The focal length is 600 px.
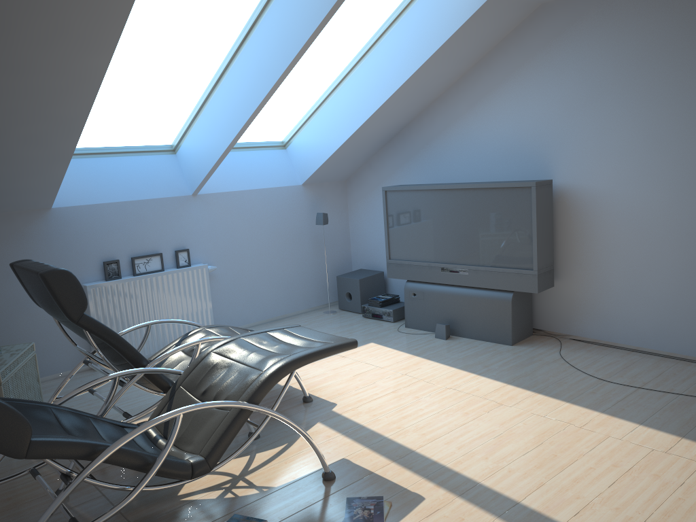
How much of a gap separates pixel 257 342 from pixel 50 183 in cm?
250

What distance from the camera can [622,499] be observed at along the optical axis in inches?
115

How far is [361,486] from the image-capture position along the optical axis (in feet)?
10.5

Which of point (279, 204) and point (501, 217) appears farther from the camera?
point (279, 204)

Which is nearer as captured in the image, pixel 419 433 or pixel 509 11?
pixel 419 433

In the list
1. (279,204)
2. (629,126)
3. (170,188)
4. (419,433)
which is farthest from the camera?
(279,204)

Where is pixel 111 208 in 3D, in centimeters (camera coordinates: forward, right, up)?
(558, -218, 49)

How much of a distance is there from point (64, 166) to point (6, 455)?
2982 millimetres

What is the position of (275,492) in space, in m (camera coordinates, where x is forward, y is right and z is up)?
(3.21, -0.39, -1.23)

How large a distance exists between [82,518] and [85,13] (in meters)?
2.70

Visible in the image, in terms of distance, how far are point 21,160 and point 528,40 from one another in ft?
13.9

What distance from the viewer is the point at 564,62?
200 inches

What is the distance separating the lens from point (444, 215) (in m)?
5.71

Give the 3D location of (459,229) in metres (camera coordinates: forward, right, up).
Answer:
(5.62, 1.04, 0.29)

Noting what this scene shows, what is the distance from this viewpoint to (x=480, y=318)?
556 centimetres

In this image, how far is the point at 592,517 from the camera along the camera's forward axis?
280 centimetres

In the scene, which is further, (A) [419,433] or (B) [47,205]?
(B) [47,205]

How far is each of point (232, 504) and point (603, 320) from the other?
140 inches

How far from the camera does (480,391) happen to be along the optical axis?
4.40 m

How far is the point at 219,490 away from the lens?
10.7 ft

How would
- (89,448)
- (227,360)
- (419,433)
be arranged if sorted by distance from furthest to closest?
(419,433) → (227,360) → (89,448)

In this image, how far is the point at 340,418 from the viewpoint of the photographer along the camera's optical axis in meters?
4.10

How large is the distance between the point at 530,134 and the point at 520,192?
0.65 m
